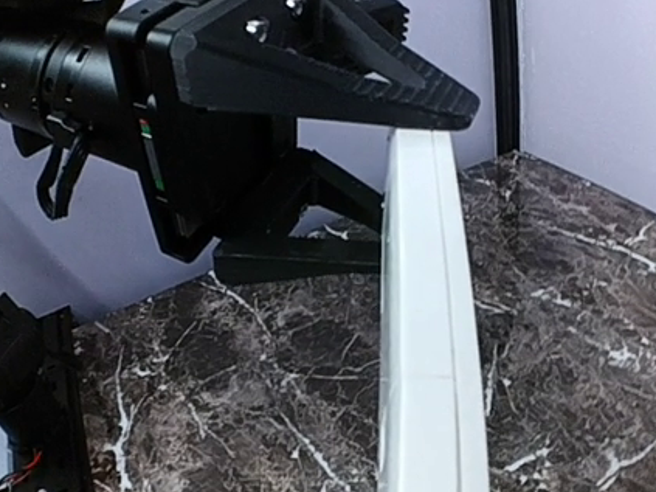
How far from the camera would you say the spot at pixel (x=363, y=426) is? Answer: 41.9cm.
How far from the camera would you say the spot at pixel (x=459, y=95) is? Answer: 13.9cm.
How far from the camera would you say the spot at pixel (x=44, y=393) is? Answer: 43.0cm.
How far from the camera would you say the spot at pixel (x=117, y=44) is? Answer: 13.7cm.
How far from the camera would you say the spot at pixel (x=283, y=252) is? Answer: 18.7cm.
